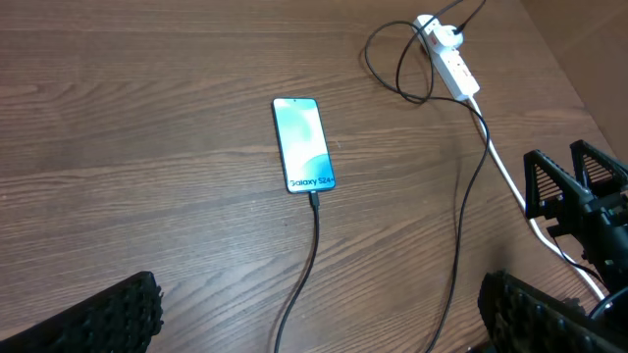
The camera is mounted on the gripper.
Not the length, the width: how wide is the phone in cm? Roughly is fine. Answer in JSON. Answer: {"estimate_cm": 7}
